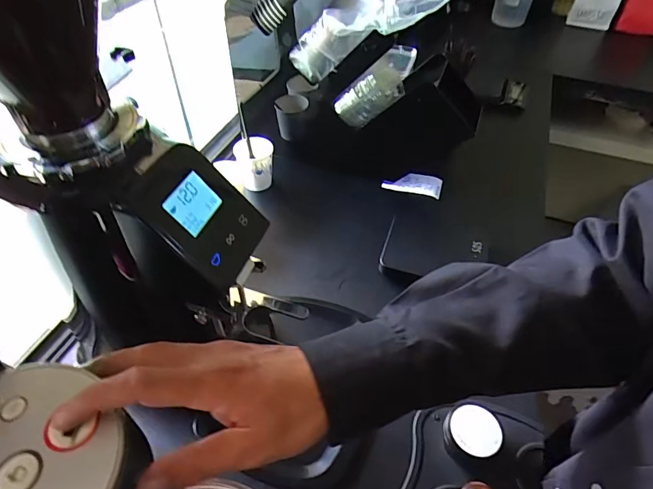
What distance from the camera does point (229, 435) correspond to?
25.2 centimetres

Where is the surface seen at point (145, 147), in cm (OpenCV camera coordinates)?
(-14.8, -8.0, 35.0)

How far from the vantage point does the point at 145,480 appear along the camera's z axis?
0.234 metres

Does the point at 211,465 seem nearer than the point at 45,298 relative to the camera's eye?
Yes

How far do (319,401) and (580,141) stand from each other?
4.510 feet

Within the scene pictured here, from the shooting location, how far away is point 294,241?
72.7 cm

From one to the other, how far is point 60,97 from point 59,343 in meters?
0.392

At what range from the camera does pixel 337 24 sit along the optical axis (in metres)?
0.591

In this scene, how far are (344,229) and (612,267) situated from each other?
501mm

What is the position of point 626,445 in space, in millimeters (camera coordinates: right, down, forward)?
(202, 135, 287)

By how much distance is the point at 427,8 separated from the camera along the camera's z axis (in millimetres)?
589

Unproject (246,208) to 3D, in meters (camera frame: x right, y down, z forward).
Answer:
(-0.075, -0.034, 0.404)

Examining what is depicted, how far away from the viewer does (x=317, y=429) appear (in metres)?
0.261

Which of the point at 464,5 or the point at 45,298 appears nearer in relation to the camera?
the point at 45,298

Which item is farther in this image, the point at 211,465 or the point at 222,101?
the point at 222,101

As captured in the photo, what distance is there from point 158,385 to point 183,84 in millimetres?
1697

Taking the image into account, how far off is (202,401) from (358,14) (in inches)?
21.64

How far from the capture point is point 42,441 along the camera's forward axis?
0.231 metres

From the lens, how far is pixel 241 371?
0.832 ft

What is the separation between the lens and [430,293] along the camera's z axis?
33.6 cm

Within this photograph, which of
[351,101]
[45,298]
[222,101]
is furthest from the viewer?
[222,101]

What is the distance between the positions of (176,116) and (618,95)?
1.629 metres

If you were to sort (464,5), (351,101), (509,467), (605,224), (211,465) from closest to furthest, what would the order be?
(211,465) < (605,224) < (509,467) < (351,101) < (464,5)
